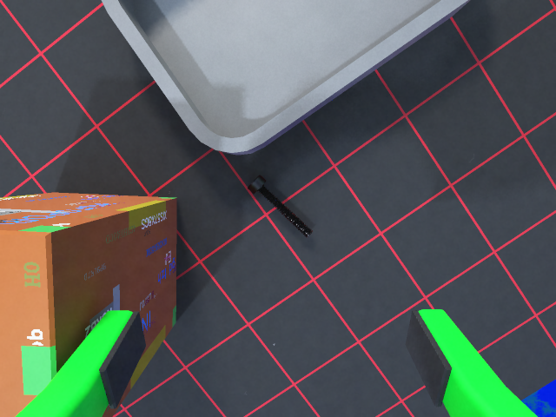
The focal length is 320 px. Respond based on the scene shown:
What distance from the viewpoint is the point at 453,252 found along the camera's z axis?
0.566 ft

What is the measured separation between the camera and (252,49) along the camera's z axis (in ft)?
0.52

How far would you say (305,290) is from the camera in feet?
0.57

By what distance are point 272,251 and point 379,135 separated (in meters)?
0.08

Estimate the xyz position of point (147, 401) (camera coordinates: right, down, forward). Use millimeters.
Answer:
(-74, 110, 183)

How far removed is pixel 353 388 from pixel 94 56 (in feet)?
0.73

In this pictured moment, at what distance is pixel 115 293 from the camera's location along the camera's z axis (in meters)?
0.11

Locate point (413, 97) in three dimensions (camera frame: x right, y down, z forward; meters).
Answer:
(0.069, -0.056, 0.163)

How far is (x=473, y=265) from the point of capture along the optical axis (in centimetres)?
17.3

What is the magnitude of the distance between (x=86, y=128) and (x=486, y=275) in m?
0.22

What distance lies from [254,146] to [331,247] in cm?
6.8

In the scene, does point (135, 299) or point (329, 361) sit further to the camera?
point (329, 361)

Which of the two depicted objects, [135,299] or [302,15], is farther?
[302,15]

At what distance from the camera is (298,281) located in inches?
6.88

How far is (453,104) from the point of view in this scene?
163 millimetres

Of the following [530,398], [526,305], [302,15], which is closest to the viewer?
[302,15]

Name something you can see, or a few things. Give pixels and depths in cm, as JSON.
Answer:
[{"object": "box", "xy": [79, 281], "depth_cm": 8.7}, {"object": "bolt", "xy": [279, 205], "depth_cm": 16.4}]

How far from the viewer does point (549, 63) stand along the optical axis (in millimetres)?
161
